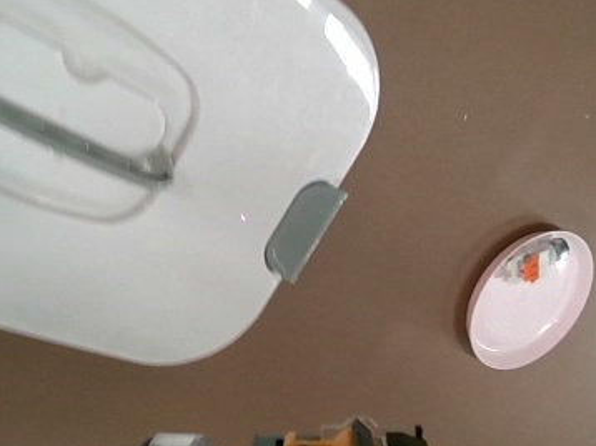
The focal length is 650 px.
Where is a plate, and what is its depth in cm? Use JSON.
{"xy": [528, 300], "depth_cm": 75.6}
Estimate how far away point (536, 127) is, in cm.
65.5
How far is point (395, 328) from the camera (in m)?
0.690
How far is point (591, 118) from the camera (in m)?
0.686
